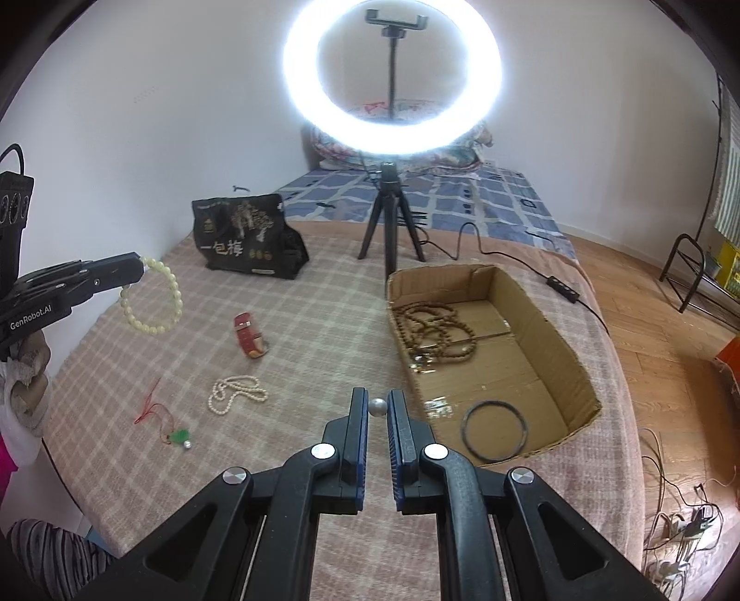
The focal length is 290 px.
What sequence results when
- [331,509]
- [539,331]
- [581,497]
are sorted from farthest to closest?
1. [539,331]
2. [581,497]
3. [331,509]

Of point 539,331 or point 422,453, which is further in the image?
point 539,331

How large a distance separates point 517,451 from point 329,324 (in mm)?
285

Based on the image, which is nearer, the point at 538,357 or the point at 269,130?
the point at 538,357

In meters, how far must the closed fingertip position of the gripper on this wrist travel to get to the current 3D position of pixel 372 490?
0.15

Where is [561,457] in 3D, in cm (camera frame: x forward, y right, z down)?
(22.9, 20.3, 14.6)

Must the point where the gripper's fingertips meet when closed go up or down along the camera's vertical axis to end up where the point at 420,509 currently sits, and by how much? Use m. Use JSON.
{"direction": "down", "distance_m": 0.017}

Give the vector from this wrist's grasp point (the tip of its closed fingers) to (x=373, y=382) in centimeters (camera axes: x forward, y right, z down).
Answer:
(18.9, 0.1, 3.2)

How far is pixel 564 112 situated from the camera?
954 mm

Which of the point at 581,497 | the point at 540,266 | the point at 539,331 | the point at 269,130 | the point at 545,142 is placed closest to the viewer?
the point at 581,497

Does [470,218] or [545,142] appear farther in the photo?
[545,142]

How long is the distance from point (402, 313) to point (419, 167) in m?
0.93

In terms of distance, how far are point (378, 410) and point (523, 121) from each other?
169.9 cm

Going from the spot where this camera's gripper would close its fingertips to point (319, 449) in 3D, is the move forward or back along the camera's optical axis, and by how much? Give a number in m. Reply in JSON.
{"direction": "back", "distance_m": 0.050}

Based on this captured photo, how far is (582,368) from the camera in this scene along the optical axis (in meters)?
0.24

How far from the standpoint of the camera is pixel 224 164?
701 mm

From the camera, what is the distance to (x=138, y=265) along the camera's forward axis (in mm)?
149

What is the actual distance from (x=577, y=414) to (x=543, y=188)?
1592 mm

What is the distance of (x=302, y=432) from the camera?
0.27 metres

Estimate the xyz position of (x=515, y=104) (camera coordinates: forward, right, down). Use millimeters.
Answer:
(1045, 770, -1162)

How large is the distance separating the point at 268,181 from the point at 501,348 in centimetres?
99.8

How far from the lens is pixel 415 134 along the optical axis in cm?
30.7

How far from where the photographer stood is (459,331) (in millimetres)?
362

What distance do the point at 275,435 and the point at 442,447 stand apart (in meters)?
0.24

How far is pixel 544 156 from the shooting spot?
46.60 inches

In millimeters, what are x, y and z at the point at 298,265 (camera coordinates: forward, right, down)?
(488, -131, -100)

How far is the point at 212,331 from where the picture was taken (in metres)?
0.39
